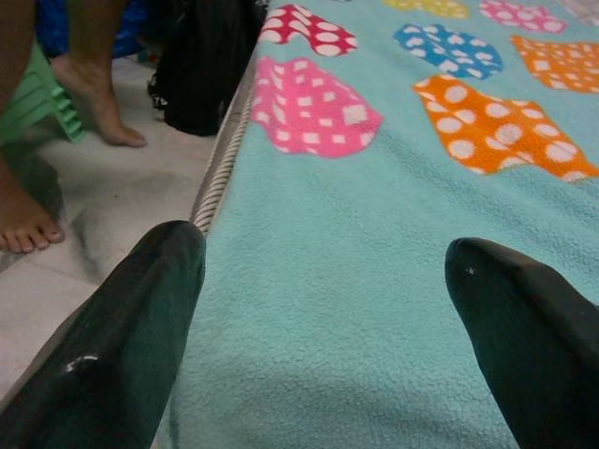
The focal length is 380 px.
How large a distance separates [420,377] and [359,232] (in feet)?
0.279

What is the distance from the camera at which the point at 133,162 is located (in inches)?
34.32

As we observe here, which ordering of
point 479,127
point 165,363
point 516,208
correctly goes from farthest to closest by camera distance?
point 479,127 → point 516,208 → point 165,363

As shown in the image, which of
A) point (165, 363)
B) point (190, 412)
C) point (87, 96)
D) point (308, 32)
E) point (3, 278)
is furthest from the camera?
point (87, 96)

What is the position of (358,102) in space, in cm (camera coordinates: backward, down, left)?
(-31.2, -9.9, -4.6)

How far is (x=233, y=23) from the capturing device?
31.01 inches

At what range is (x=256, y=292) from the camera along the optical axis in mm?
183

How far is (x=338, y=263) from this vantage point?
0.202m

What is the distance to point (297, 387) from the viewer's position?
16.4 cm

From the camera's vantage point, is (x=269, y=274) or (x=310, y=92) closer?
(x=269, y=274)

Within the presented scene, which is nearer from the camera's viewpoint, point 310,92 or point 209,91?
point 310,92

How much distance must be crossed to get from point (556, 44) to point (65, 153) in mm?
955

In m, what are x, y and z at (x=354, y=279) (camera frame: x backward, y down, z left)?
(-0.197, 0.029, -0.026)

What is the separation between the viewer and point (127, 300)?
0.207ft

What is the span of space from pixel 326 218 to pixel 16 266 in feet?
2.339

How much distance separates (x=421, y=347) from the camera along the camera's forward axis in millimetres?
175

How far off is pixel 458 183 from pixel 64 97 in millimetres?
892

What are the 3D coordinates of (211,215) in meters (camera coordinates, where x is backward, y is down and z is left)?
(-0.222, -0.004, 0.054)

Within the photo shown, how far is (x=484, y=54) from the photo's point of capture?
1.454ft

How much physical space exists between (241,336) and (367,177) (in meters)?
0.140

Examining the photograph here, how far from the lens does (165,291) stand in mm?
72

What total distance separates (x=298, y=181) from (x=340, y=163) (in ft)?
0.125

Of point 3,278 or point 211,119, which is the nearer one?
point 3,278
